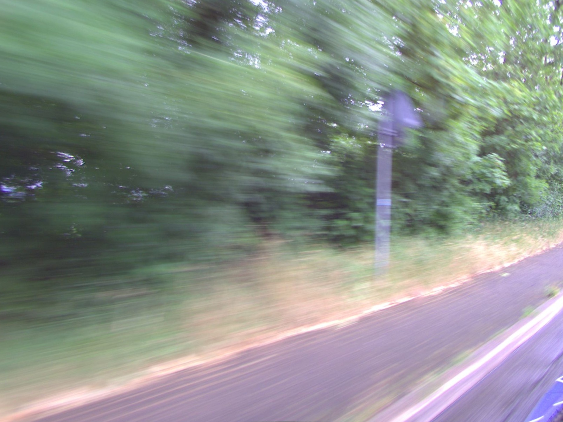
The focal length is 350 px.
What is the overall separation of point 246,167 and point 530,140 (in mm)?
10804

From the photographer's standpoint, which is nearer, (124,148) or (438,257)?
(124,148)

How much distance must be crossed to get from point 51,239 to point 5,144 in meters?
1.26

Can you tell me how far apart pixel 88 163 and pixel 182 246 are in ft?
5.11

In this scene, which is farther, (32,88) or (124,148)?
(124,148)

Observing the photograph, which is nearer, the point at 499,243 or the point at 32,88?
the point at 32,88

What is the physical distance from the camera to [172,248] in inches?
162

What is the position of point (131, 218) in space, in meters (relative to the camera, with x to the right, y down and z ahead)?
(-1.56, 0.08, 3.69)

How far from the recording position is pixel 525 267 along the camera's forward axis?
7951 mm

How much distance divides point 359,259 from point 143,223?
5.04 meters

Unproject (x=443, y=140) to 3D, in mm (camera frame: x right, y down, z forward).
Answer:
(3338, -1402, 7136)

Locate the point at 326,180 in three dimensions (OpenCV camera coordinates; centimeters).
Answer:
(96, -62, 745)

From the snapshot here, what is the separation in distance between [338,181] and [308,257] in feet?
6.46

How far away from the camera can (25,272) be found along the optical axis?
165 inches

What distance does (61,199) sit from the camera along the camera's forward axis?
3.09 metres

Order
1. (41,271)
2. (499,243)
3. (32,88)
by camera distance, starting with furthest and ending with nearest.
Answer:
(499,243)
(41,271)
(32,88)

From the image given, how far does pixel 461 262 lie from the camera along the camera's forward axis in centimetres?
695

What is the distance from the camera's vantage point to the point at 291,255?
6310 mm

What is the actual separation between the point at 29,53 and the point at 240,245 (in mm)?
4416

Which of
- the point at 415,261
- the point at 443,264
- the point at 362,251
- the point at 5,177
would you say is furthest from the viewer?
the point at 362,251

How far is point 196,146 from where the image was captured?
3250 mm

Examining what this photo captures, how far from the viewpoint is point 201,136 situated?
9.64ft

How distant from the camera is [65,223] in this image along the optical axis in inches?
121
